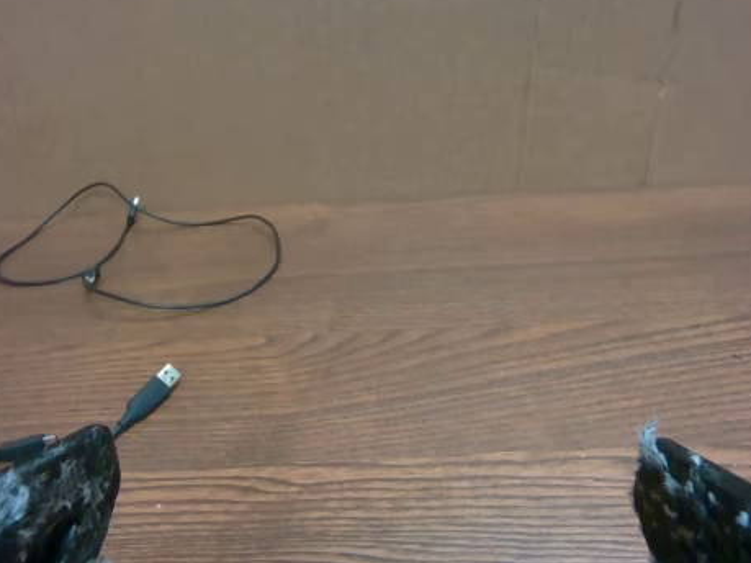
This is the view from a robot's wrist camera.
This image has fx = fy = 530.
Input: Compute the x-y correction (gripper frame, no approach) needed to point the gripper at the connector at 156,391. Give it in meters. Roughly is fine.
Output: 0.15 metres to the left, 0.15 metres down
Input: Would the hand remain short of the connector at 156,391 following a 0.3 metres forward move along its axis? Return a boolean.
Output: False
